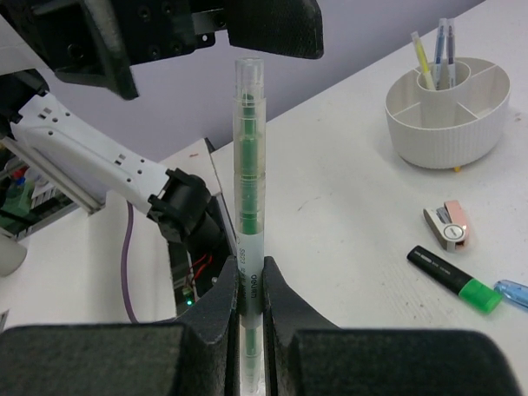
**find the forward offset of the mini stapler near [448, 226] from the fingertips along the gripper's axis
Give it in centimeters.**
Roughly 17.0 cm.

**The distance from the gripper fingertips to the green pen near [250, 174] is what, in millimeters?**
Roughly 58 mm.

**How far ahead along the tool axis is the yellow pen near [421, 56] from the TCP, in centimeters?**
Roughly 35.9 cm.

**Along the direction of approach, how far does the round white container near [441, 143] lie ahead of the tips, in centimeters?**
Roughly 26.5 cm.

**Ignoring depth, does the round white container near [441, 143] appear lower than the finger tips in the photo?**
No.

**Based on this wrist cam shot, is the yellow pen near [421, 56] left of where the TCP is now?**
No.

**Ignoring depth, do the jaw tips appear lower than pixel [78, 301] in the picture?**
No.

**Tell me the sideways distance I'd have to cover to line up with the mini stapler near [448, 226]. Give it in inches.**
9.2 in right.

